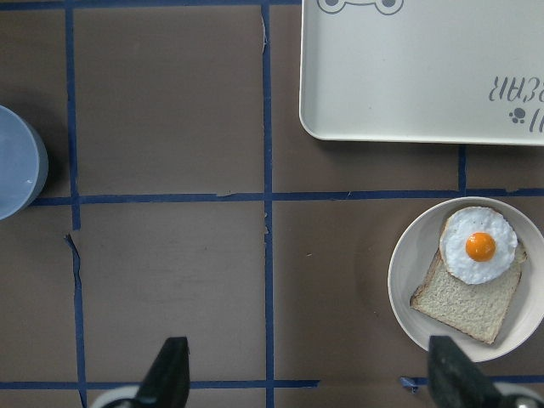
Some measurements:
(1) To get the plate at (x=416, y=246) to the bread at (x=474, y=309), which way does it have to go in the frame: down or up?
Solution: down
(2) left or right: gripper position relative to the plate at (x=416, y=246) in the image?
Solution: left
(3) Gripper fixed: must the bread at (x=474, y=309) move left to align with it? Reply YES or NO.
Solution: YES
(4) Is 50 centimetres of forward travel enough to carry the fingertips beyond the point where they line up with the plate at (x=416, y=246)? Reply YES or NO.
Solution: YES
